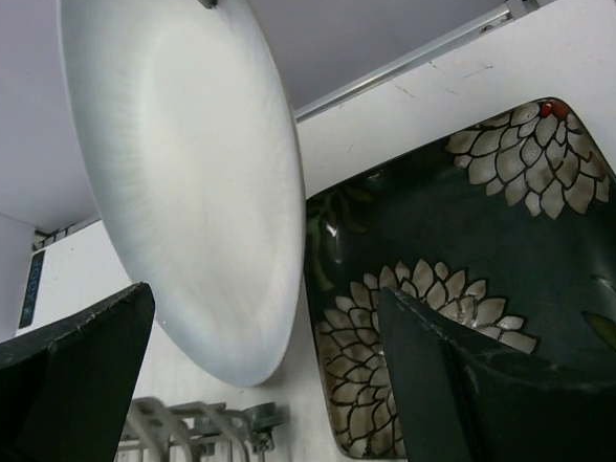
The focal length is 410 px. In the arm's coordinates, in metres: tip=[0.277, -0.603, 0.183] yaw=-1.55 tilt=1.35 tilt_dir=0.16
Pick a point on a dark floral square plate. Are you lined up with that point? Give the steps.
Dark floral square plate: at (443, 266)
Where the gripper would land if lowered vertically: (393, 357)
Offset right in the picture ≈ 0.039 m
Offset up in the picture ≈ 0.056 m
Picture right, in the arm's axes = (cos(yaw), sin(yaw)) = (cos(-1.55), sin(-1.55)) = (0.021, -1.000)
Picture up, in the arm's axes = (-sin(yaw), cos(yaw)) = (1.000, 0.021)
Move = offset right * picture right + offset up * picture up = 0.039 * (0.021, -1.000) + 0.056 * (1.000, 0.021) = (0.057, -0.038) m
Target = tip + move = (0.277, -0.603) + (0.057, -0.038) = (0.334, -0.641) m
Length of the move = sqrt(0.057^2 + (-0.038)^2) = 0.069 m
Lined up (within 0.02 m)? 0.069 >= 0.02, so no
